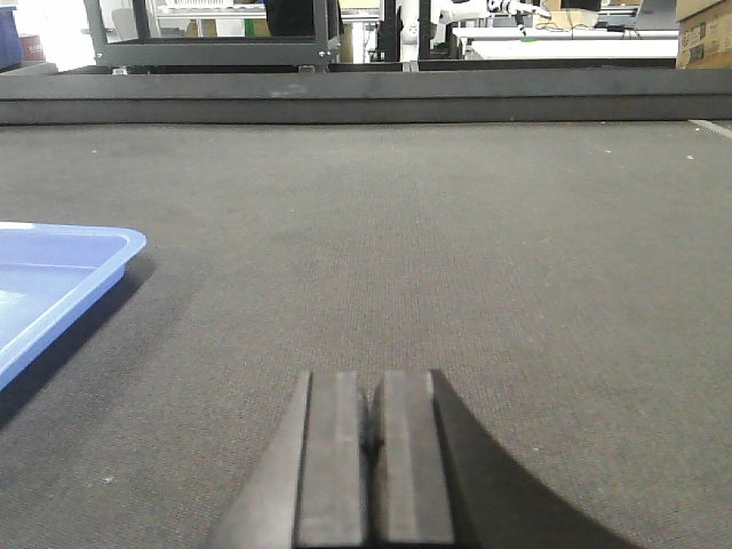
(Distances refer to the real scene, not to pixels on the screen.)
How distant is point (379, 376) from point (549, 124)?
68.8cm

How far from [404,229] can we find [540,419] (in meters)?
0.277

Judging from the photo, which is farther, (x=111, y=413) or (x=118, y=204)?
(x=118, y=204)

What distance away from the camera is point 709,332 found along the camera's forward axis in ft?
1.263

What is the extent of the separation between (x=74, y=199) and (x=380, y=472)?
26.08 inches

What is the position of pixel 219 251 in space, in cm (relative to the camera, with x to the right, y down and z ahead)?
(-13.4, -0.4, 52.4)

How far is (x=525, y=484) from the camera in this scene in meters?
0.078

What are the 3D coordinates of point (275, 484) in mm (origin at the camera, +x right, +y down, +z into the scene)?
(-13, 33, 82)

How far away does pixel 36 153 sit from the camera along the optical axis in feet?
2.713

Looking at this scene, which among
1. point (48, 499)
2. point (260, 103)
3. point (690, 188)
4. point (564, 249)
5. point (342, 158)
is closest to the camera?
point (48, 499)

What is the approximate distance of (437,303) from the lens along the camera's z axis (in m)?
0.430

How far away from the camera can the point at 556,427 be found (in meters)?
0.307

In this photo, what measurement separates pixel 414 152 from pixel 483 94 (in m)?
0.211

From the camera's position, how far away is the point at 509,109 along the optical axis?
925 millimetres

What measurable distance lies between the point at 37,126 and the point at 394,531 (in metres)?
1.111

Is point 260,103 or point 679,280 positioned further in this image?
point 260,103

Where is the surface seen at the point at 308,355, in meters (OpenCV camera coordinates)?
(-0.037, 0.065, 0.373)

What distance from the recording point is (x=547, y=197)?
0.624 metres

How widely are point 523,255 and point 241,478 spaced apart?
30.9cm

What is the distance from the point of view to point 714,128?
856 millimetres

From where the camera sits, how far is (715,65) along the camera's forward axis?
94.2 cm

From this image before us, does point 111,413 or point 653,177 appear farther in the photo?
point 653,177

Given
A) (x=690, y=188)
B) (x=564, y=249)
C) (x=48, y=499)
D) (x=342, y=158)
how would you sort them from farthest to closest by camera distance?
(x=342, y=158)
(x=690, y=188)
(x=564, y=249)
(x=48, y=499)
